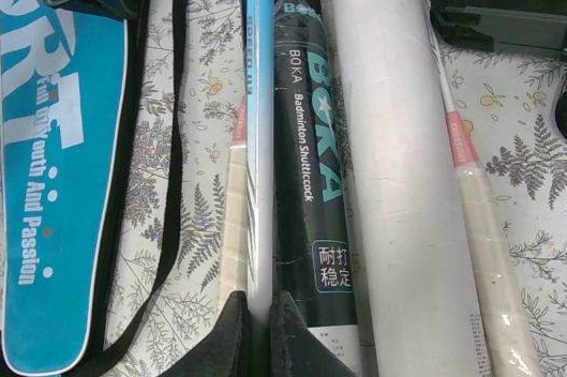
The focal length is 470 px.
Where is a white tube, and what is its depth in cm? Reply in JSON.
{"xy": [431, 349], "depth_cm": 26.5}
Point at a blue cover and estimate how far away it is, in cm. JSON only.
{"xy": [61, 47], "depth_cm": 49.0}
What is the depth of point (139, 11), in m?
0.461
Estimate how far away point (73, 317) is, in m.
0.413
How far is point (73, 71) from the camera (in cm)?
47.6
